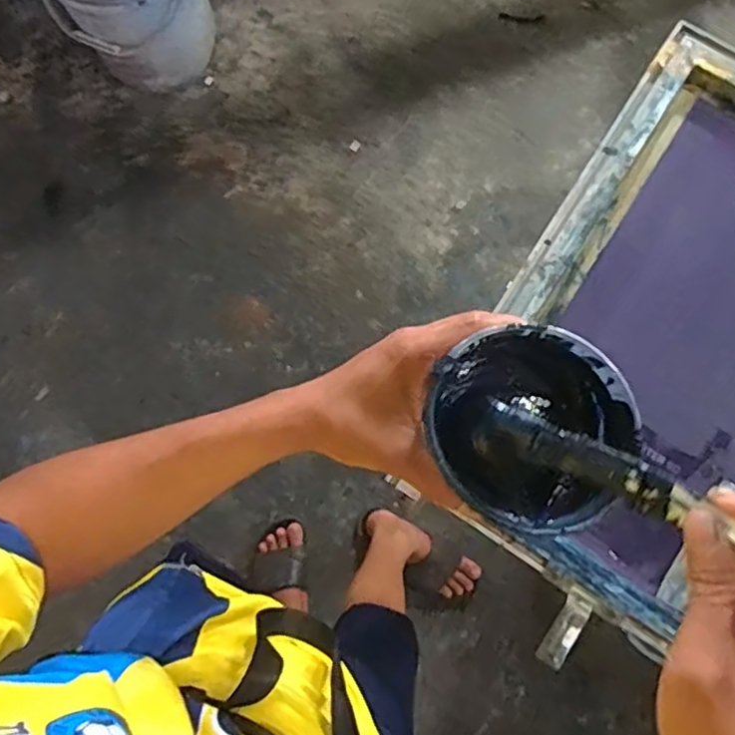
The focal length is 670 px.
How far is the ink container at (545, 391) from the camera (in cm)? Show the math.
Endpoints: (423, 430), (640, 430)
Physical span ≈ 12.9 cm
Span in the image = 640 − 423 = 217 px
Depth = focal length × physical span ÷ span in the image = 670 × 12.9 ÷ 217 = 39.8 cm
